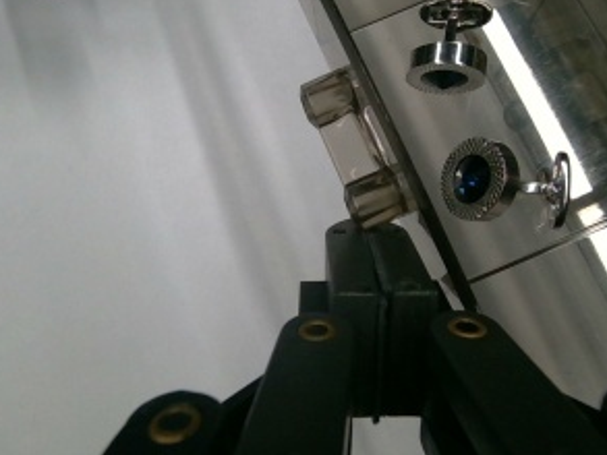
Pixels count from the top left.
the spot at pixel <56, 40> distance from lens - 20.3 centimeters
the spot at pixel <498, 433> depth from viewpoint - 5.0 centimeters
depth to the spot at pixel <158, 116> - 19.2 centimeters
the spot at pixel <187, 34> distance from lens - 20.0 centimeters
